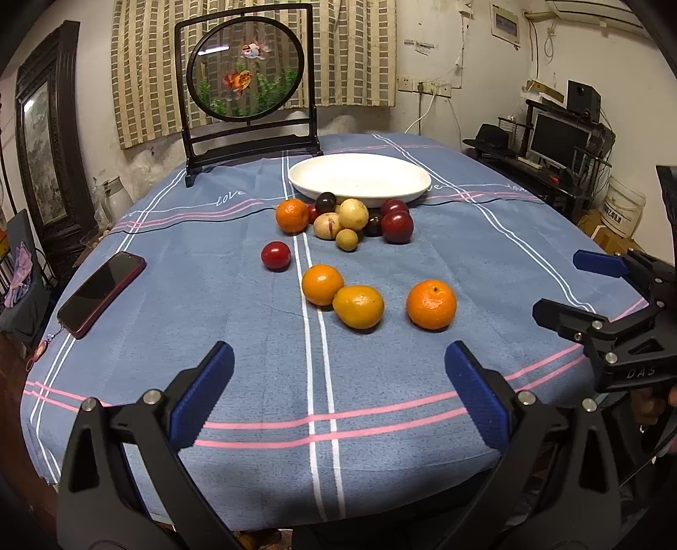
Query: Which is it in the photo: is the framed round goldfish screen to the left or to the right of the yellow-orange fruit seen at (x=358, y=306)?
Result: left
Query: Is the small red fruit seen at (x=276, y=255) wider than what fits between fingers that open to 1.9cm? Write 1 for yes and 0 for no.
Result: 1
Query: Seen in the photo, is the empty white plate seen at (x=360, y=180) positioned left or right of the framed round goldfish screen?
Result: right
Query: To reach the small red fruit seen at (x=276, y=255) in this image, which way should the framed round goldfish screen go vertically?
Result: down
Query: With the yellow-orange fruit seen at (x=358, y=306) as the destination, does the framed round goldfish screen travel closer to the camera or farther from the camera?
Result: closer
